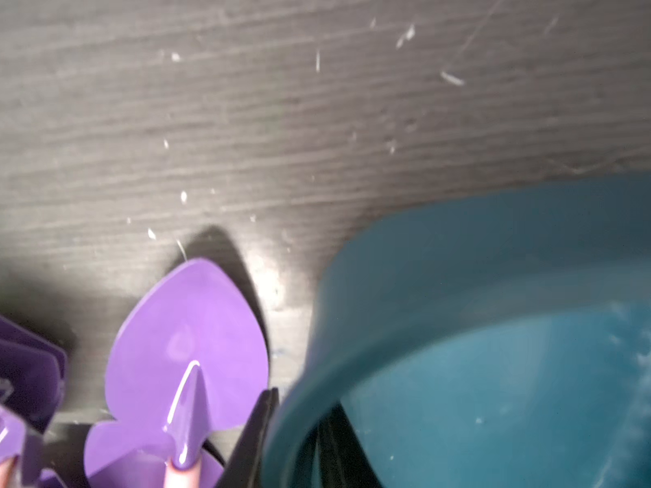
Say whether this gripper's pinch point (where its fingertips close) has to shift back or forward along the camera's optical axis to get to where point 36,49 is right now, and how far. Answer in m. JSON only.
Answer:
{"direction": "back", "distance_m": 0.017}

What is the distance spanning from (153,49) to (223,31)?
0.87 inches

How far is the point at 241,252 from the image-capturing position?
0.106m

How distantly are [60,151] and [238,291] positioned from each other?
0.256 ft

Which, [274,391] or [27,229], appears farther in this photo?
[27,229]

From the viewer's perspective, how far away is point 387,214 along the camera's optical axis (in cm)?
10.2

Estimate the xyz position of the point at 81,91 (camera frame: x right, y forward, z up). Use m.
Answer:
(-0.079, 0.082, 0.046)

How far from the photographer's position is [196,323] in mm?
113

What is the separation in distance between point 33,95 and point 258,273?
0.305 ft

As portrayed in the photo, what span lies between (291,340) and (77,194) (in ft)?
0.331

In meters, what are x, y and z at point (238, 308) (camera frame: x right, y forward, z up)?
(-0.036, 0.110, -0.025)

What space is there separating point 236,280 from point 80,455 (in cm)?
17.4

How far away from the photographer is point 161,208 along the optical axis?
98 millimetres

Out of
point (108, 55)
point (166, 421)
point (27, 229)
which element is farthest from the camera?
point (166, 421)

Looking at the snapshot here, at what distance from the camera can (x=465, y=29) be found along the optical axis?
0.263 feet

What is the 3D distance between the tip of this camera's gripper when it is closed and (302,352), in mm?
31

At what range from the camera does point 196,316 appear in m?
0.111

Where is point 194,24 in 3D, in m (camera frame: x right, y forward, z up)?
(-0.038, 0.077, 0.059)

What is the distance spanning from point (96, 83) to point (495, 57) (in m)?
0.121

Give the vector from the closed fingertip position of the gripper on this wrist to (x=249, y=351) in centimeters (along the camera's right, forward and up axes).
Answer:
(-2.7, 2.5, 0.7)

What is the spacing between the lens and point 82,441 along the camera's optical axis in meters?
0.156

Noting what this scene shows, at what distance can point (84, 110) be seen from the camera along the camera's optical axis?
0.084 meters

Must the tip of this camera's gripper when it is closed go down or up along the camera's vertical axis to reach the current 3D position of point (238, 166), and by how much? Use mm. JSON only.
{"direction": "up", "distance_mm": 76}

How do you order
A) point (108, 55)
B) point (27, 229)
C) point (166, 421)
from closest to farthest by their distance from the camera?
point (108, 55), point (27, 229), point (166, 421)

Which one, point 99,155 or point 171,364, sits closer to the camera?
point 99,155

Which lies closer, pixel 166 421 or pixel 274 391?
pixel 274 391

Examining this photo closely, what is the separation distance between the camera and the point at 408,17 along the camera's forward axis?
0.079 meters
